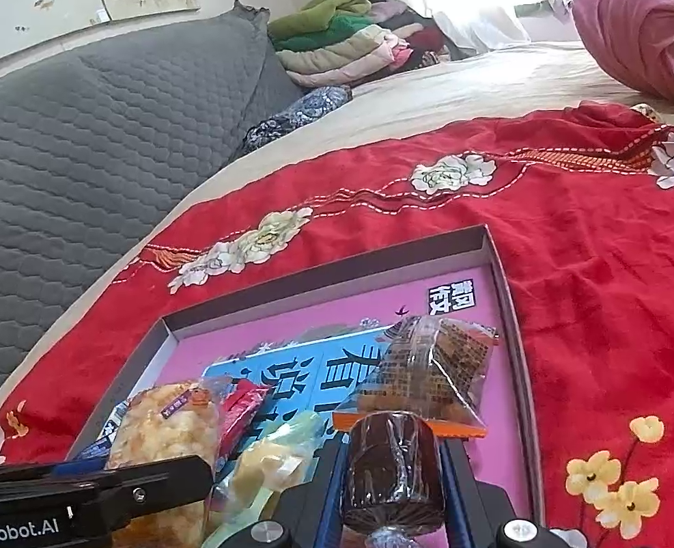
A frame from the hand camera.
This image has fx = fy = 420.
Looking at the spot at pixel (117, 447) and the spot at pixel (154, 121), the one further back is the spot at pixel (154, 121).
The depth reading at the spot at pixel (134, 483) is 12 centimeters.
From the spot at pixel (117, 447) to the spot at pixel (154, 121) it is 110 centimeters.
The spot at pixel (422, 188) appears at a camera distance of 43 centimeters.
